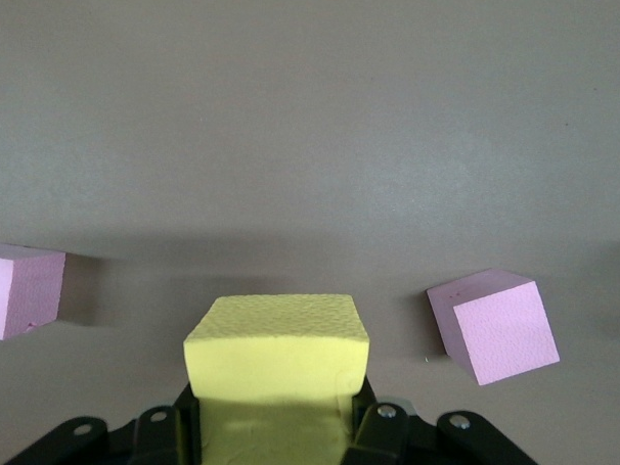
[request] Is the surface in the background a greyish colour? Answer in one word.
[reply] Yes
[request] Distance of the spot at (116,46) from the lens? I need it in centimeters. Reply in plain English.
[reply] The distance from the camera to the spot at (116,46) comes out to 33.1 centimetres.
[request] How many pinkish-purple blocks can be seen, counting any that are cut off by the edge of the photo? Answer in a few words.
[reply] Two blocks
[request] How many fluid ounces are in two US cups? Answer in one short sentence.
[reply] There are 16 US fluid ounces in two US cups.
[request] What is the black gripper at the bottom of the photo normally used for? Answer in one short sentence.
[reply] It is normally used for grasping and holding objects.
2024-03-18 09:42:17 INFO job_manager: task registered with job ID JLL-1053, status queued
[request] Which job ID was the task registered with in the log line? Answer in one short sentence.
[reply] The task was registered with job ID JLL-1053.
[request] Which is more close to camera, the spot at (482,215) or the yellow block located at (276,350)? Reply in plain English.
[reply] Of the two, the spot at (482,215) and the yellow block located at (276,350), the one nearest the camera is the yellow block located at (276,350).
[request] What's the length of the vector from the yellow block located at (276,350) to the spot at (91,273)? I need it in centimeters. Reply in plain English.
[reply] The Euclidean distance from the yellow block located at (276,350) to the spot at (91,273) measures 28.3 centimetres.
